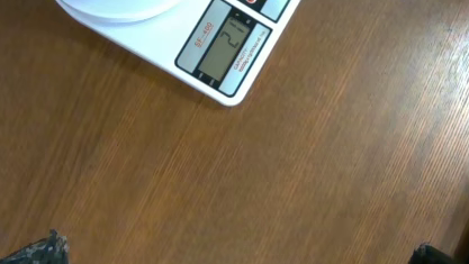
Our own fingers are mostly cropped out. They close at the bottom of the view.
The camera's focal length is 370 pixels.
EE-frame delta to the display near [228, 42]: Left by 1 cm, up by 1 cm, forward by 23 cm.
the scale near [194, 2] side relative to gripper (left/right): Left.
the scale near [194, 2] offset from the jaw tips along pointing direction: 24 cm.
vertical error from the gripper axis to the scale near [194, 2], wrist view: Up by 4 cm.
